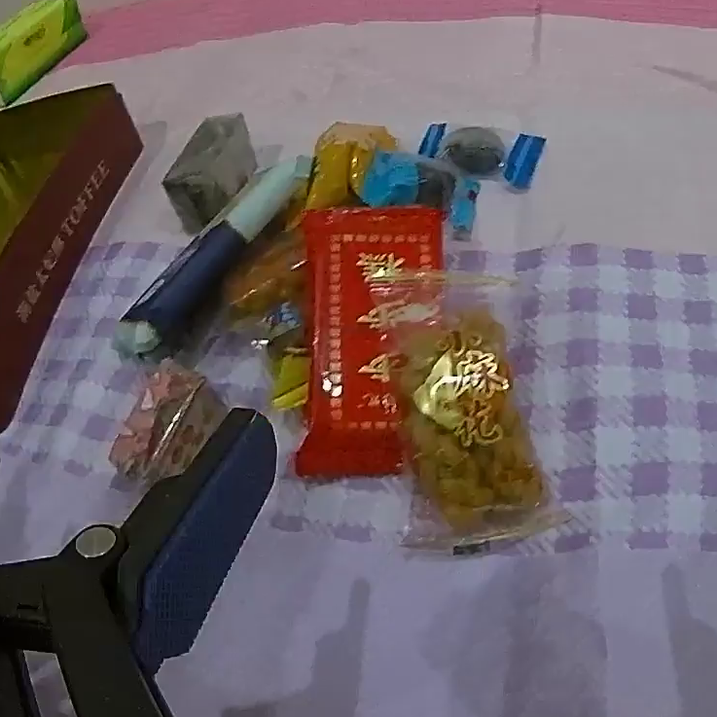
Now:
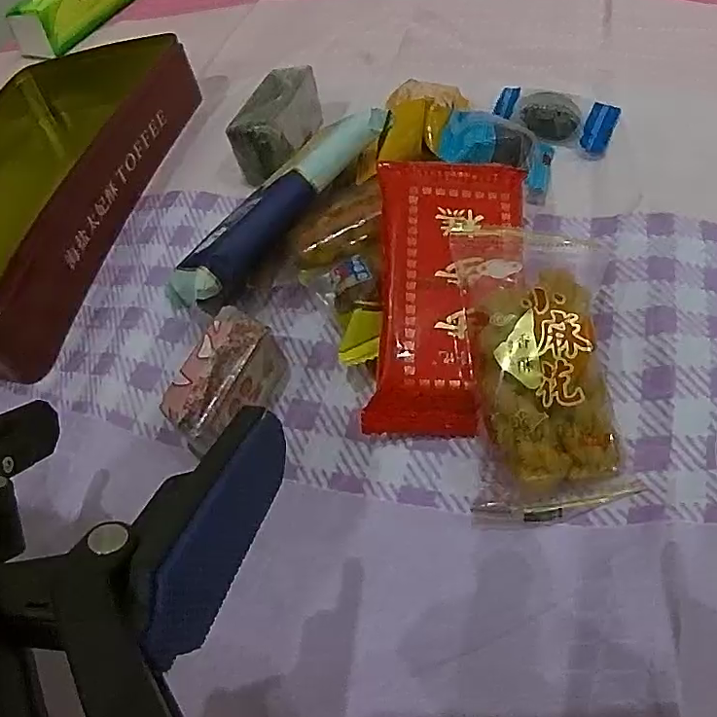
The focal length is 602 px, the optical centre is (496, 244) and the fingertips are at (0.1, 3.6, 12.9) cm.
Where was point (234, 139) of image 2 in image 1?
[171, 190]
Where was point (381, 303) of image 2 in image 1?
[309, 349]
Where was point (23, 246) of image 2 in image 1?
out of view
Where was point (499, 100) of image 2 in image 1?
[425, 138]
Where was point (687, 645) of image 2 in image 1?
[614, 668]
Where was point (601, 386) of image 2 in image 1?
[520, 422]
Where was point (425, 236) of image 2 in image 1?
[347, 283]
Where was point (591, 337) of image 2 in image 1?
[510, 374]
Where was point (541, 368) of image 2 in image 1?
[459, 409]
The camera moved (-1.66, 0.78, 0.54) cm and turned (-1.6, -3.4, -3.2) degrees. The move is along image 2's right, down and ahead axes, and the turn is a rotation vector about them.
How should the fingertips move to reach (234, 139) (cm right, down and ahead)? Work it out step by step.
Same point in image 1: (171, 190)
Lens distortion: noticeable, but triangulation still works here
Without the rotation = (171, 190) rotated by (1.6, 3.4, 3.2) degrees = (219, 158)
Disparity in y = 158 - 139 = 19 px
Pixels from centre = 158 - 244 = -86 px
Depth = (focal length * move down - pixels from centre * move ahead) / disparity = (602 * 0.78 - (-86) * 0.54) / 19 = (469.56 - (-46.44)) / 19 = 516 / 19 = 27.2 cm
Right of the camera ~ -12.8 cm
Down from the camera ~ -5.1 cm
From the fingertips = (right, down, depth) - fingertips = (-12.8, -5.1, 27.2) - (0.1, 3.6, 12.9) = (-12.9, -8.7, 14.3) cm
Between the fingers? no
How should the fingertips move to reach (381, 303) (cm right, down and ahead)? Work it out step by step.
Same point in image 1: (309, 349)
Lens distortion: too large to triangulate
Estimated depth ~ 20.8 cm
Right of the camera = (x - centre x) * depth / focal length = (381 - 496) * 20.8 / 602 = -4.0 cm
Down from the camera = (y - centre y) * depth / focal length = (303 - 244) * 20.8 / 602 = 2.0 cm
From the fingertips = (right, down, depth) - fingertips = (-4.0, 2.0, 20.8) - (0.1, 3.6, 12.9) = (-4.1, -1.6, 7.9) cm
Between the fingers? no
